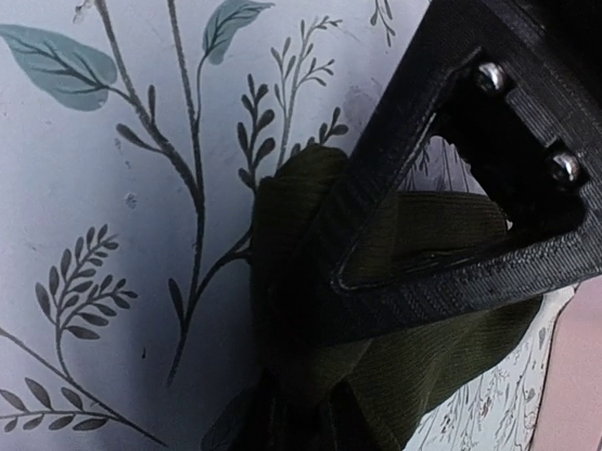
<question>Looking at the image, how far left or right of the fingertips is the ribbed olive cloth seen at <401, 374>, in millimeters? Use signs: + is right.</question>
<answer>33</answer>
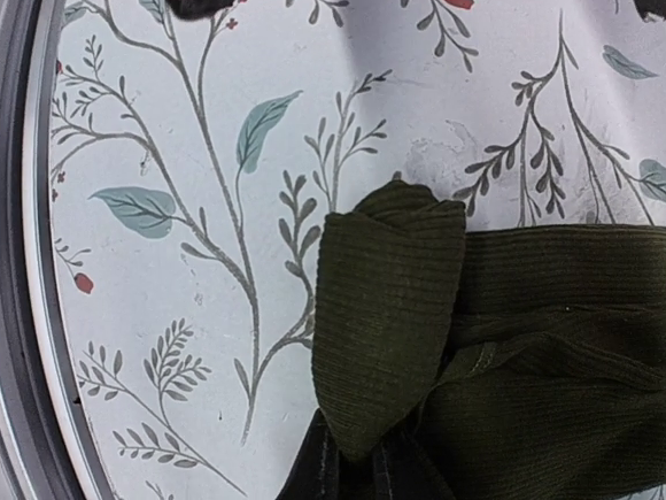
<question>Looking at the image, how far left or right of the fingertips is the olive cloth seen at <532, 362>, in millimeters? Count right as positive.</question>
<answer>44</answer>
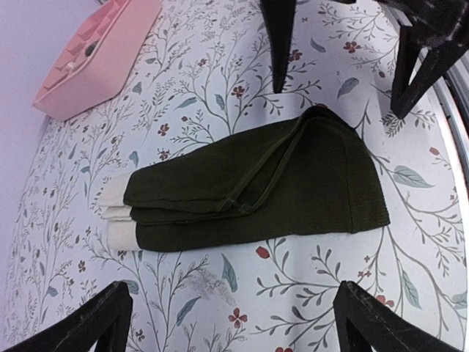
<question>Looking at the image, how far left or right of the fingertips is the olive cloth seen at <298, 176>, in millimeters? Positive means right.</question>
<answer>49</answer>
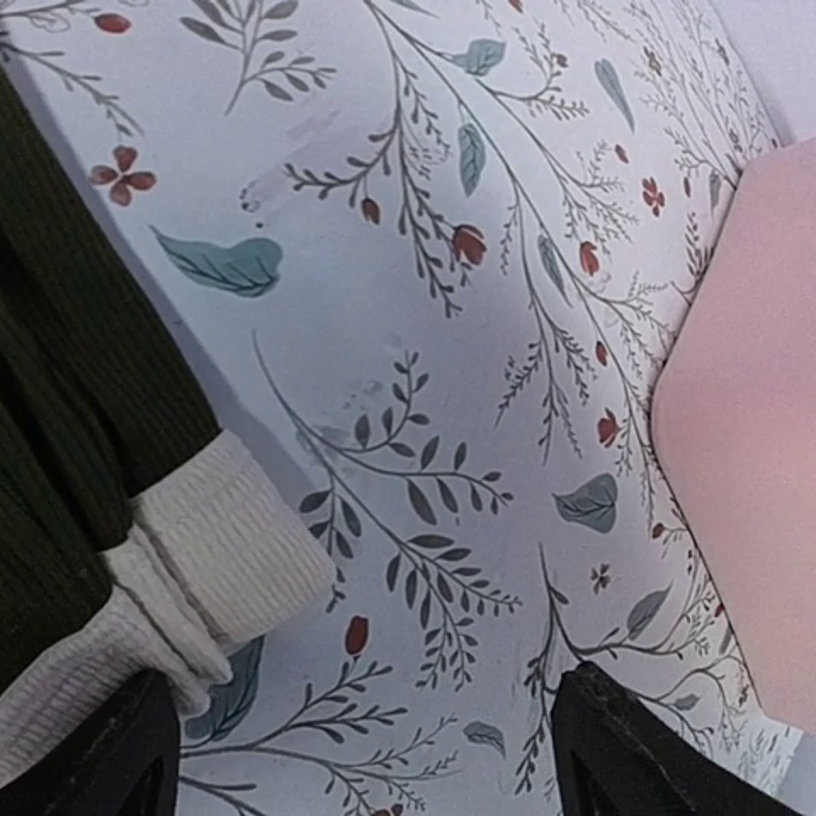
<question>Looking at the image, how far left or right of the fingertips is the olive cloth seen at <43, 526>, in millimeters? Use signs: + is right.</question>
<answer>-54</answer>
